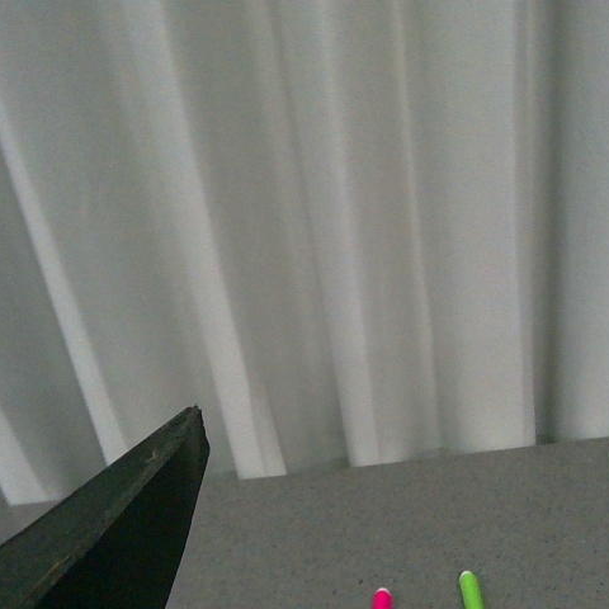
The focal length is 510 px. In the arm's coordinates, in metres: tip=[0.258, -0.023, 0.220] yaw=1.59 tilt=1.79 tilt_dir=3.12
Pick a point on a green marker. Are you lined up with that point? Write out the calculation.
Green marker: pixel (468, 580)
Where the gripper would land if lowered vertically: below the picture
Offset right in the picture ≈ 0.042 m
Offset up in the picture ≈ 0.261 m
Picture right, in the arm's axes = (cos(yaw), sin(yaw)) = (cos(1.59), sin(1.59)) = (-0.019, 1.000)
Picture up, in the arm's axes = (-sin(yaw), cos(yaw)) = (-1.000, -0.019)
Move = offset right × picture right + offset up × picture up = 0.042 × (-0.019, 1.000) + 0.261 × (-1.000, -0.019) = (-0.262, 0.037) m
New position = tip + move = (0.258, -0.023) + (-0.262, 0.037) = (-0.004, 0.014) m
Distance to move = √((-0.262)² + 0.037²) = 0.265 m
Lined up (within 0.02 m)? 0.265 ≥ 0.02, so no
